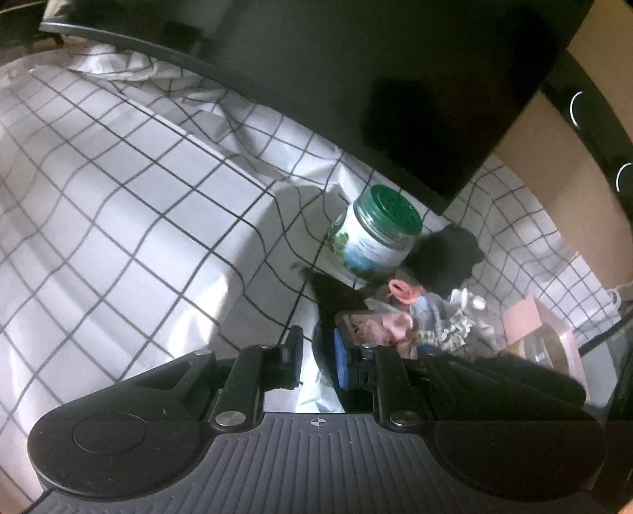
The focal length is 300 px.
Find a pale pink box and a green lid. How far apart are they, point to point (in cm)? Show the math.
Pale pink box: at (542, 328), depth ≈ 25.2 cm
Green lid: at (390, 207), depth ≈ 26.8 cm
Offset across the image ≈ 21.9 cm
Depth offset = 26.8 - 25.2 = 1.6 cm
Total distance = sqrt(offset across the image^2 + depth offset^2) = sqrt(21.9^2 + 1.6^2) = 22.0 cm
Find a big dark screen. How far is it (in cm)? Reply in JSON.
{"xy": [396, 99], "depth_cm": 24.6}
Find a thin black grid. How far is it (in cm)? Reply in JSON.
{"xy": [142, 200], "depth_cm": 19.5}
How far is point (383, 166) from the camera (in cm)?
28.9
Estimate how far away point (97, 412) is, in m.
0.05
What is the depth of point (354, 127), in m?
0.27
